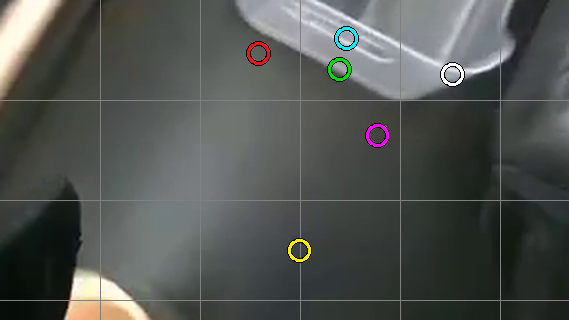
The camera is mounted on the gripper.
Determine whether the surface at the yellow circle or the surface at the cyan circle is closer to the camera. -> The closer one is the surface at the cyan circle.
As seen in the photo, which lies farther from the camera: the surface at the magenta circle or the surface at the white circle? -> The surface at the magenta circle is further.
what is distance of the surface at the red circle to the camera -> 33.5 centimeters or so.
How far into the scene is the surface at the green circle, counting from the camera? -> 32.9 centimeters from the camera.
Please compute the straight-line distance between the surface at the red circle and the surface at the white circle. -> Around 11.3 centimeters.
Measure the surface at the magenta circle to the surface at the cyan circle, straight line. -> Close to 7.5 centimeters.
